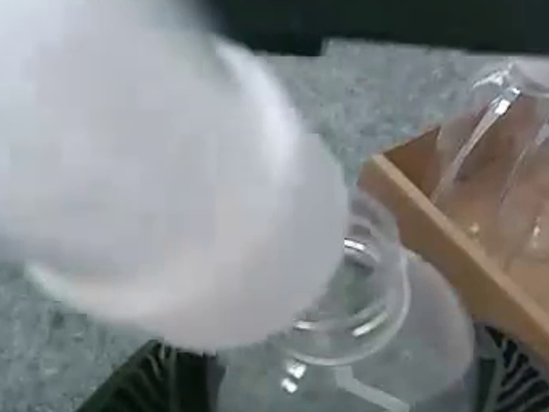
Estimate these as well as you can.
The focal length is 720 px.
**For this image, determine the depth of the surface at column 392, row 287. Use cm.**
about 10.2 centimetres

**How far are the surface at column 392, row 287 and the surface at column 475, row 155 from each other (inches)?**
about 5.8 inches

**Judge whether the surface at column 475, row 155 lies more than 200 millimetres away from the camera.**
yes

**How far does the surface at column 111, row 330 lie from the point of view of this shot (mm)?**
about 254 millimetres

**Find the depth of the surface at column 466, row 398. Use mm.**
about 107 millimetres

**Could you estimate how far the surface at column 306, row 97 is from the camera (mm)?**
about 347 millimetres

